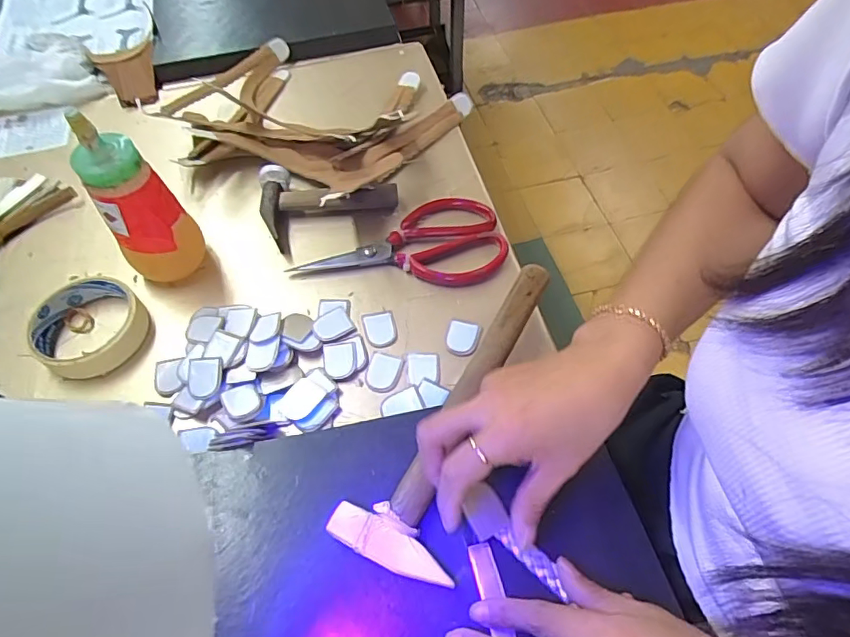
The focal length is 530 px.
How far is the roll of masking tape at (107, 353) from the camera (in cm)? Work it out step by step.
Edge pixels: (27, 327), (151, 326)
Actual span ≈ 10.4 cm
Apparent span = √((151 − 27)² + (327 − 326)²) = 124 px
Depth = focal length × actual span / apparent span = 530 × 10.4 / 124 = 44.5 cm
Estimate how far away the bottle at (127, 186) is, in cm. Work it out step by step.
Edge pixels: (65, 113), (192, 274)
Actual span ≈ 16.6 cm
Apparent span = √((192 − 65)² + (274 − 113)²) = 205 px
Depth = focal length × actual span / apparent span = 530 × 16.6 / 205 = 42.9 cm
